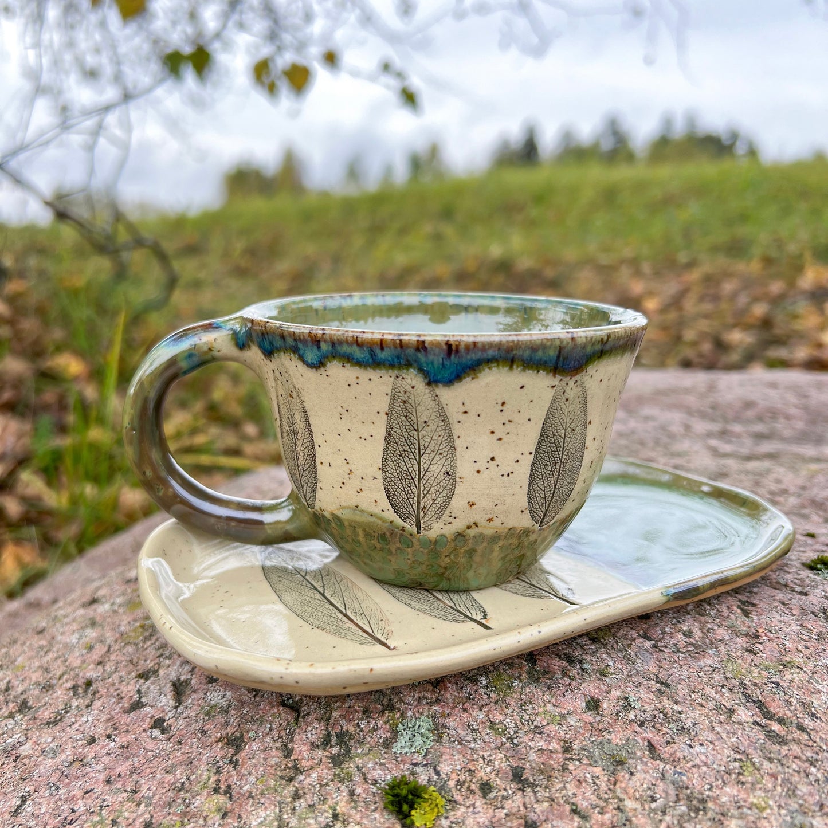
Query: need distance the ceramic cup seen at 405,425 to the ceramic saucer seen at 451,632
Result: around 2.0 inches
Query: Which one is closer to the lens, the cup handle or the ceramic cup, in this image?
Result: the ceramic cup
Query: Determine the physical width of the cup handle.
Result: around 1.6 inches
